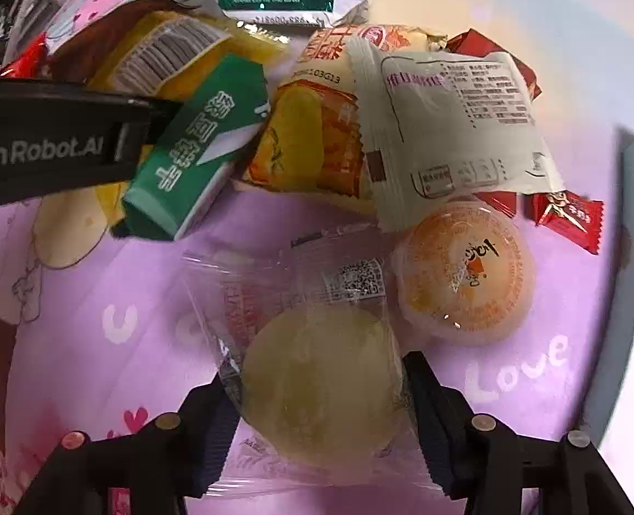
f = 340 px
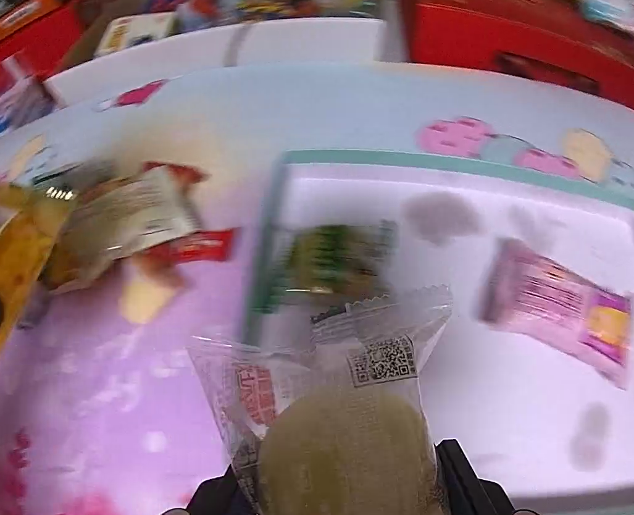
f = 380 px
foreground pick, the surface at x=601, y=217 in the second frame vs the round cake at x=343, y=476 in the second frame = the round cake at x=343, y=476 in the second frame
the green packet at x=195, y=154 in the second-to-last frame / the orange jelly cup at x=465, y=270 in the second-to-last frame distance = 9.3 cm
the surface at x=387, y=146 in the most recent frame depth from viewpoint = 28.8 cm
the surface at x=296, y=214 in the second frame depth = 26.3 cm
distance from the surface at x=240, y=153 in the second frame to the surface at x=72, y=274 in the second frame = 15.6 cm
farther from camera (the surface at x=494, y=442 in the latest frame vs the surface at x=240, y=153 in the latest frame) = the surface at x=240, y=153 in the latest frame
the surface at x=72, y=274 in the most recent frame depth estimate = 22.7 cm
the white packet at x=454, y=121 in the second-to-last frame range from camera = 9.2 cm
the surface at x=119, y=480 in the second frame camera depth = 19.2 cm
